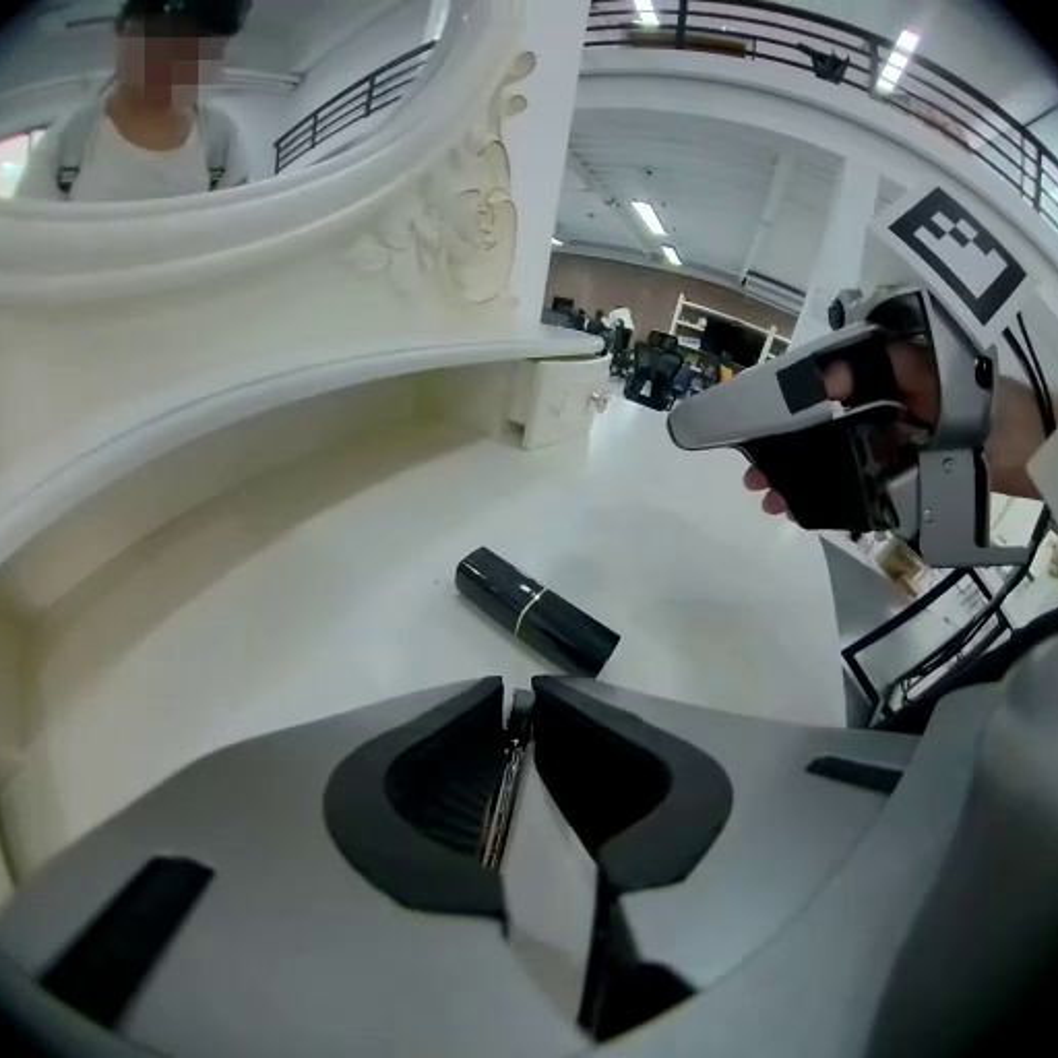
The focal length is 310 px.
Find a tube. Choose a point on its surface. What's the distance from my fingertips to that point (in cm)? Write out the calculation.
Where the fingertips would meet: at (534, 671), depth ≈ 11.0 cm
Tube: at (538, 614), depth ≈ 12.2 cm
Forward = object depth - fingertip depth = 12.2 - 11.0 = 1.2 cm
Right of the fingertips ≈ 0.2 cm
Down from the fingertips ≈ -1.9 cm
Straight-line distance = sqrt(forward^2 + right^2 + down^2) = sqrt(1.2^2 + 0.2^2 + (-1.9)^2) = 2.3 cm
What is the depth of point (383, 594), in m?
0.141
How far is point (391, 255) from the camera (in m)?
0.196
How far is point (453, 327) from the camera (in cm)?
28.6
